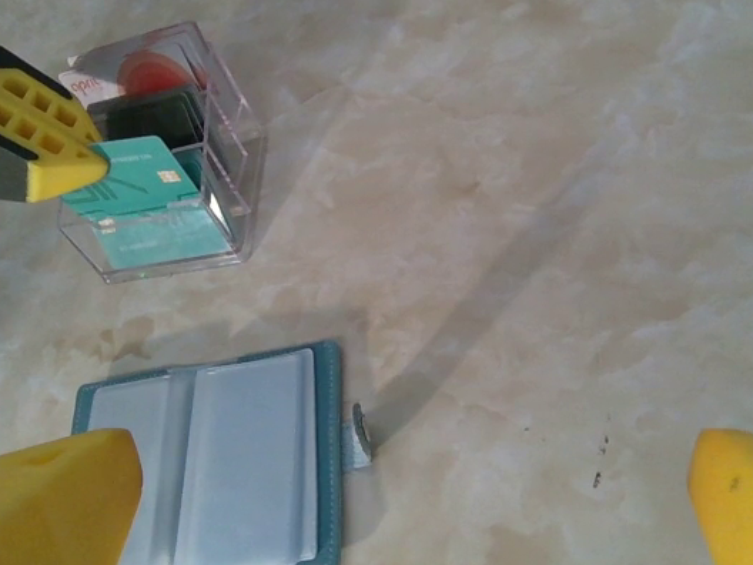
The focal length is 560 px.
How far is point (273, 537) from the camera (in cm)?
24.4
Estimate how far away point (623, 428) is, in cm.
22.9
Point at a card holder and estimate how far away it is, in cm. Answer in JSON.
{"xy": [236, 438], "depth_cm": 27.1}
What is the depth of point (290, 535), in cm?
24.2
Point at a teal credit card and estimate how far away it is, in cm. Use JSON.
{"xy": [150, 219], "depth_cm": 31.8}
